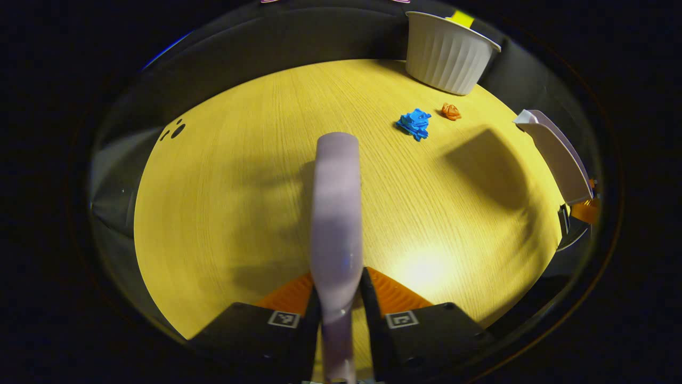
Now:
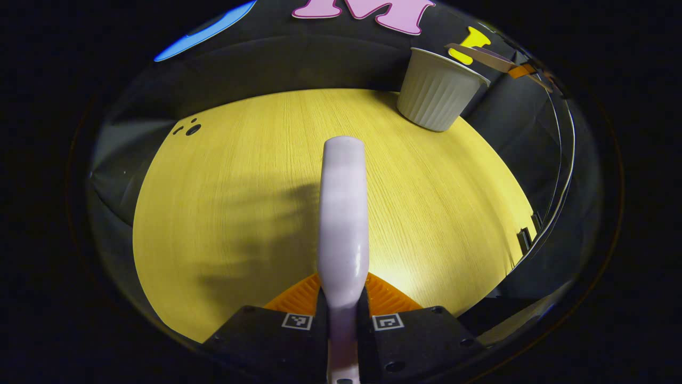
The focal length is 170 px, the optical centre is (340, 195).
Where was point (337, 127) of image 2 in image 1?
[337, 100]
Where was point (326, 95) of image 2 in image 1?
[323, 69]
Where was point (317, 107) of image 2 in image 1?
[313, 82]
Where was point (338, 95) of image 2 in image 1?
[336, 67]
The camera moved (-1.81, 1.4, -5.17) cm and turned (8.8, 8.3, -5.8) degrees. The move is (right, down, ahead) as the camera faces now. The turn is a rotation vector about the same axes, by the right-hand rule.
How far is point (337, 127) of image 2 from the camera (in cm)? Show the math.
In image 1: (337, 100)
Lens distortion: too large to triangulate
Depth by eye: about 31.4 cm
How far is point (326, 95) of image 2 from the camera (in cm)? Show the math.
In image 1: (323, 69)
Lens distortion: too large to triangulate
Depth by eye: about 40.0 cm
